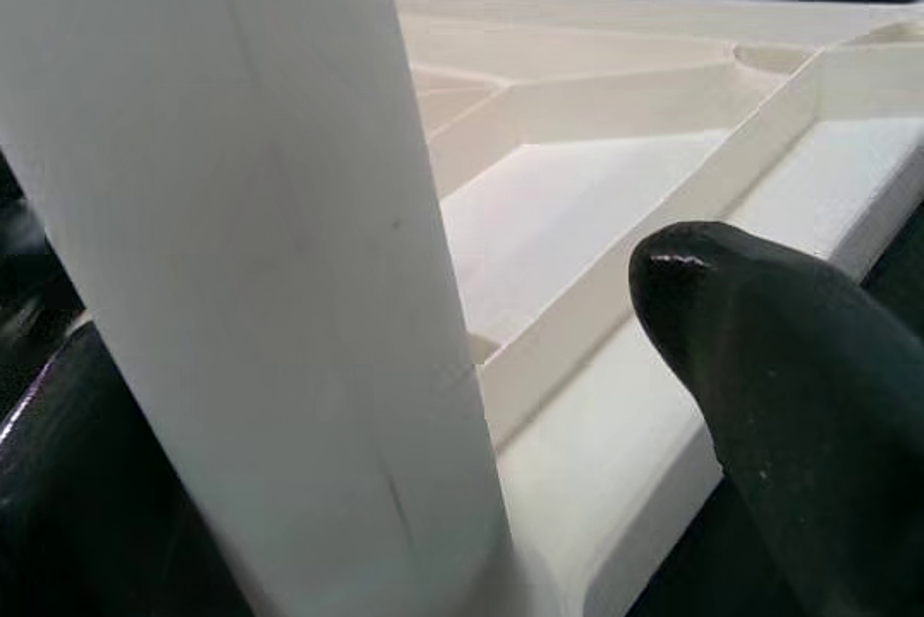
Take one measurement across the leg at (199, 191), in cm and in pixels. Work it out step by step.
Physical size: about 3.5 cm
Edges: (64, 264), (411, 79)
Size in pixels = sqrt((411 - 64)^2 + (264 - 79)^2) = 393 px
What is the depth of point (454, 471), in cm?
7.5
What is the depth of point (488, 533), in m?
0.083
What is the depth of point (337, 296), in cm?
6.1
